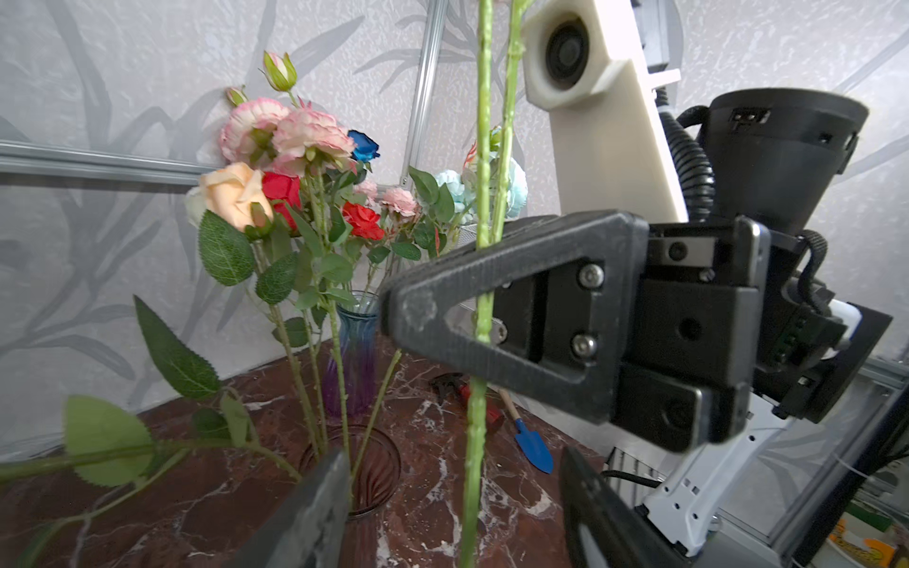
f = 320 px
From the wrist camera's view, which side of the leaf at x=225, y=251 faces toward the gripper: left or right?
right
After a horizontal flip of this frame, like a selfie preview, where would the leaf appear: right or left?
right
